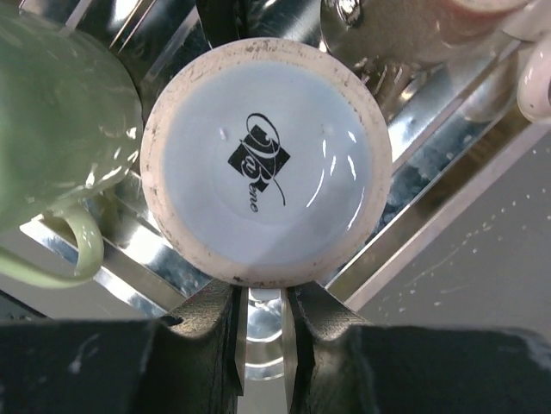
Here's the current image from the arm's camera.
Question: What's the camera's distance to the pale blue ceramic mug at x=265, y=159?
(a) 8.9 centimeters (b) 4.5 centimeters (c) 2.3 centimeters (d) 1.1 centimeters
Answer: (a) 8.9 centimeters

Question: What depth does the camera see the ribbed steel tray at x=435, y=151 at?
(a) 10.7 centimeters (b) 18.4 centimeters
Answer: (b) 18.4 centimeters

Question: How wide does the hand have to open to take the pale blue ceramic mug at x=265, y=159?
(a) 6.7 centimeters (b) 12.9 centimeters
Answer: (a) 6.7 centimeters

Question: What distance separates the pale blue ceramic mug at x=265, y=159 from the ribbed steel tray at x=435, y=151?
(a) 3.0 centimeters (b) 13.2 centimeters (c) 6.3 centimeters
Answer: (b) 13.2 centimeters

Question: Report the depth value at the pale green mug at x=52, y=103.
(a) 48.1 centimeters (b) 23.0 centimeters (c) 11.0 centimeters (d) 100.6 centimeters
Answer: (c) 11.0 centimeters

